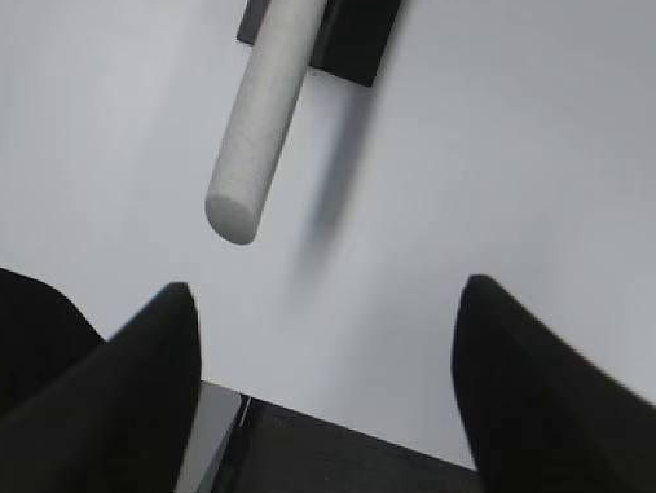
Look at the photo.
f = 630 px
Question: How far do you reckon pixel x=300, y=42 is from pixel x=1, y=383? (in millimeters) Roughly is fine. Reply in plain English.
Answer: Around 270 mm, point to point.

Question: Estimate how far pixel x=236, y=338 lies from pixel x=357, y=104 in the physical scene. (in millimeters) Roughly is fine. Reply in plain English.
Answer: Approximately 150 mm.

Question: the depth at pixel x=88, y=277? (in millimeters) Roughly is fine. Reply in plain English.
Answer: I'd estimate 359 mm.

